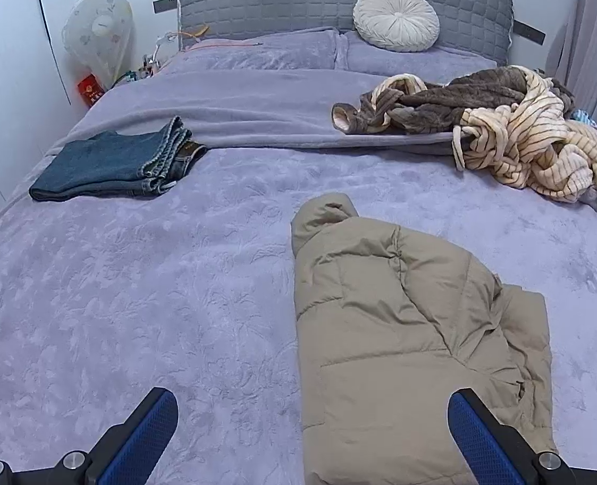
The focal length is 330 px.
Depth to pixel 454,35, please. 117.5 cm.
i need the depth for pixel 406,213 54.9 cm.
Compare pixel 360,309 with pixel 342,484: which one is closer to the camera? Pixel 342,484.
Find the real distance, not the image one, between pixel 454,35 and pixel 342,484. 166.2 cm.
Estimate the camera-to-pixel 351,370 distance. 28.1 cm.
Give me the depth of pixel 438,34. 111.4 cm.
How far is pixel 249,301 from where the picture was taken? 43.3 cm.
